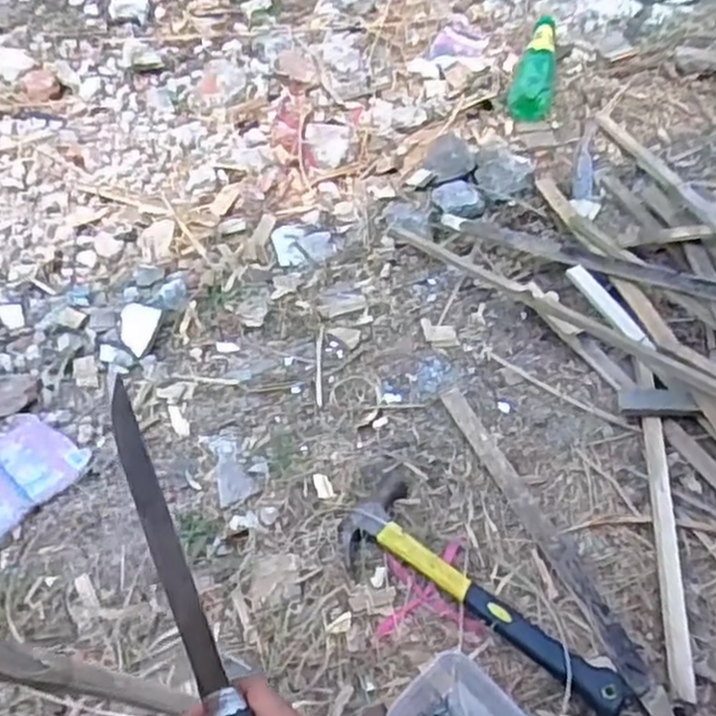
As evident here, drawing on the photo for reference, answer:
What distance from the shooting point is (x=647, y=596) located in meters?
0.62

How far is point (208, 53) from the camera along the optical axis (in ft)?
3.74

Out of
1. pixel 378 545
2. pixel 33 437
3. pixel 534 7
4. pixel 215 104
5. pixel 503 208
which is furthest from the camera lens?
pixel 534 7

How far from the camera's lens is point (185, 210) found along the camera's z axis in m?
0.95

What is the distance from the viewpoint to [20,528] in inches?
28.63

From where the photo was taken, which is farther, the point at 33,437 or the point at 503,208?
the point at 503,208

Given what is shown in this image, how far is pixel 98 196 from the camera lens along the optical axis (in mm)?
990

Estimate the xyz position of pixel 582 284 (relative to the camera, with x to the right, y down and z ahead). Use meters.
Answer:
(0.242, -0.079, 0.808)

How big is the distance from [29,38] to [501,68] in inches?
28.72

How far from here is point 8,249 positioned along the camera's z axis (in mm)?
940

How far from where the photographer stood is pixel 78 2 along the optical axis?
1226 millimetres

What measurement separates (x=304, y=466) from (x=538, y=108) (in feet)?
2.03

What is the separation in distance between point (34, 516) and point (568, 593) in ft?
1.66

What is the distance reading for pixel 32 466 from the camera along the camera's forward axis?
0.76 metres

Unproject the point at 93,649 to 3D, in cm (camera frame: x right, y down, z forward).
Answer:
(-22.4, 24.7, 63.8)

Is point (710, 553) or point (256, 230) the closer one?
point (710, 553)

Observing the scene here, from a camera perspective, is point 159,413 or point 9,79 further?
point 9,79

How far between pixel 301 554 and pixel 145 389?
0.28 meters

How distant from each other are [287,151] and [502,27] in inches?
16.65

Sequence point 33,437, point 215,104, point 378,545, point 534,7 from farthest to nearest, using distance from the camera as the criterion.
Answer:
1. point 534,7
2. point 215,104
3. point 33,437
4. point 378,545

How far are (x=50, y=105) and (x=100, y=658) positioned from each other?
2.651ft

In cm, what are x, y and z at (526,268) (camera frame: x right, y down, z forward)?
(19.8, -10.5, 88.2)

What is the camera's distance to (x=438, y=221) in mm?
922
